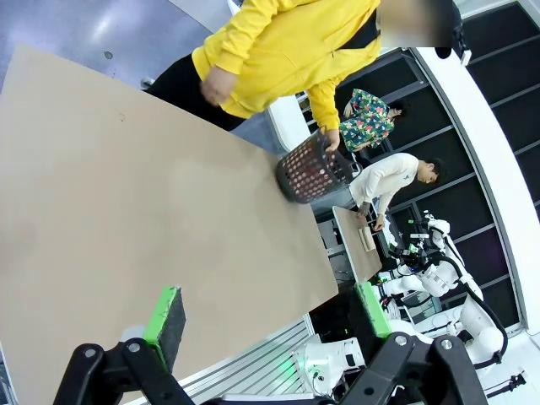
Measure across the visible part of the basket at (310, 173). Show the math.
Real span ≈ 19.2 cm
Edge pixels: (294, 149), (328, 193)
Span in the image = √((328 - 294)² + (193 - 149)²) = 56 px
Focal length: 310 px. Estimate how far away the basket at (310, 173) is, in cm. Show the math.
Distance from the camera = focal length × real span / span in the image = 310 × 19.2 / 56 = 106.3 cm
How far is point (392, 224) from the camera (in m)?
3.094
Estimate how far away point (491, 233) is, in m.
2.730
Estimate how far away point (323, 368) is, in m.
0.986
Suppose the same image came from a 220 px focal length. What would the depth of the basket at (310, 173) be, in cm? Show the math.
Distance from the camera = focal length × real span / span in the image = 220 × 19.2 / 56 = 75.4 cm
